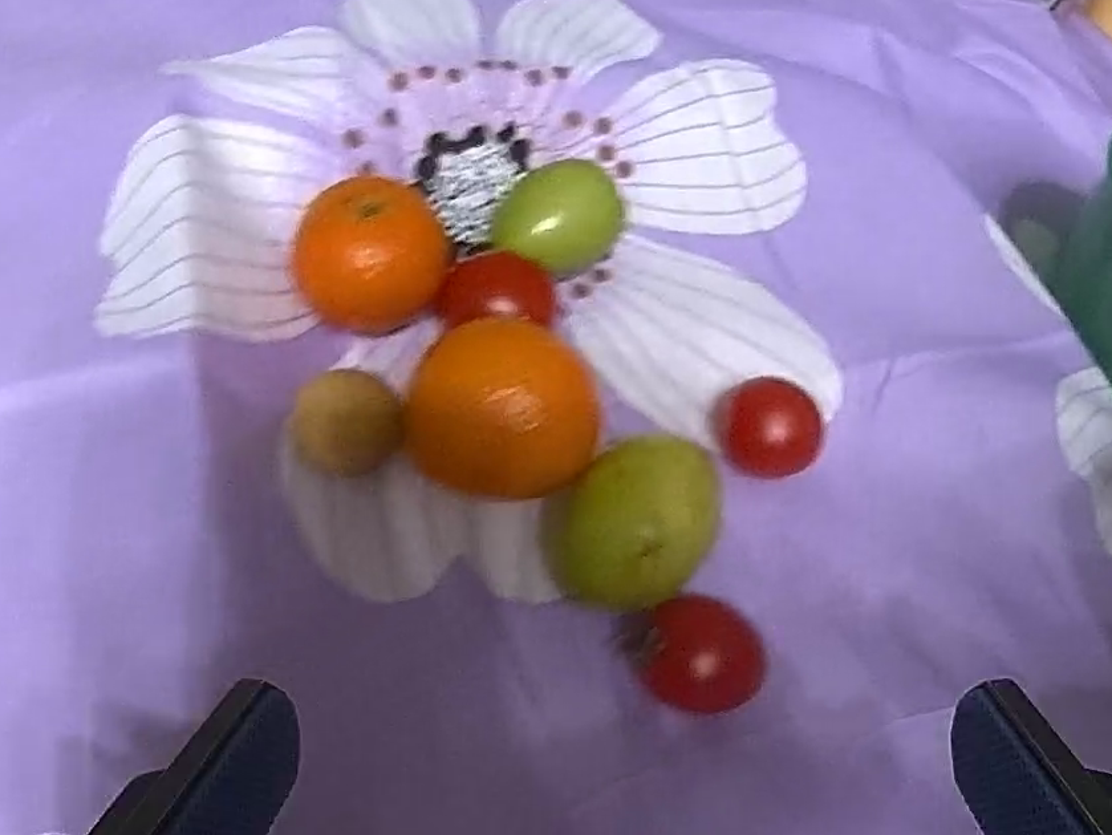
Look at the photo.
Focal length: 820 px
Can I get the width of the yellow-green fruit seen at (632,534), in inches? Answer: 1.8
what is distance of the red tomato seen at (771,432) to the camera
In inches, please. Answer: 8.6
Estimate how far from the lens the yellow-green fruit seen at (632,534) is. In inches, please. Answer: 7.0
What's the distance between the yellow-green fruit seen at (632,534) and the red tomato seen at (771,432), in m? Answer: 0.061
